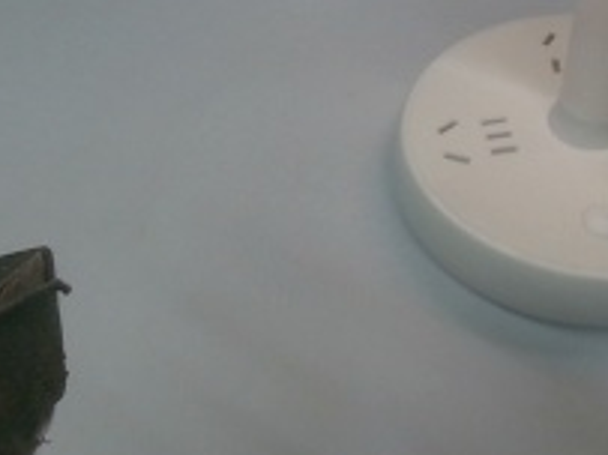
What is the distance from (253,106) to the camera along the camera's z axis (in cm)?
26.8

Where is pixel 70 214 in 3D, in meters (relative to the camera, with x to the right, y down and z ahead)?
(-0.087, -0.005, 0.244)

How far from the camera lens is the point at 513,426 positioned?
0.571 feet

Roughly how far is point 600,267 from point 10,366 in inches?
5.67

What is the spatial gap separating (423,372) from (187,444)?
0.07 meters

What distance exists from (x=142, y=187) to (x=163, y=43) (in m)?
0.09

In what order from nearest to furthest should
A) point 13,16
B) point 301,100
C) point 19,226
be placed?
point 19,226
point 301,100
point 13,16

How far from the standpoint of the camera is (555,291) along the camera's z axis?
0.571ft

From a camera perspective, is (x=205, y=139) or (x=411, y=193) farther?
(x=205, y=139)

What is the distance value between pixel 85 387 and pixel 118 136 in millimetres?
111

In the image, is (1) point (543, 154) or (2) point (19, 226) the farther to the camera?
(2) point (19, 226)

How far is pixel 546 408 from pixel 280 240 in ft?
0.33

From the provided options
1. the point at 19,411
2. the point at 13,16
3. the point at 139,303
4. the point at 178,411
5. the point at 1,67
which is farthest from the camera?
the point at 13,16

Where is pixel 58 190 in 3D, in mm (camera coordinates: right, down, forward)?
(-95, -14, 253)

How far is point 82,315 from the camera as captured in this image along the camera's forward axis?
0.705 feet

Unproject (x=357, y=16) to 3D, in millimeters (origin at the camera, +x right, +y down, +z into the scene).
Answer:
(25, -96, 298)

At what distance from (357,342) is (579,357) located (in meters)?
0.06

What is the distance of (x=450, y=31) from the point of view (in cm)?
28.2

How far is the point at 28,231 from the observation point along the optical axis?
241 mm

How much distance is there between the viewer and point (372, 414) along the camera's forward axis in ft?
0.59

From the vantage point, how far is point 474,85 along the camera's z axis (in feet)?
0.71

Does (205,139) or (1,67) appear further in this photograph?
(1,67)

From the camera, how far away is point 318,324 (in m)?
0.20
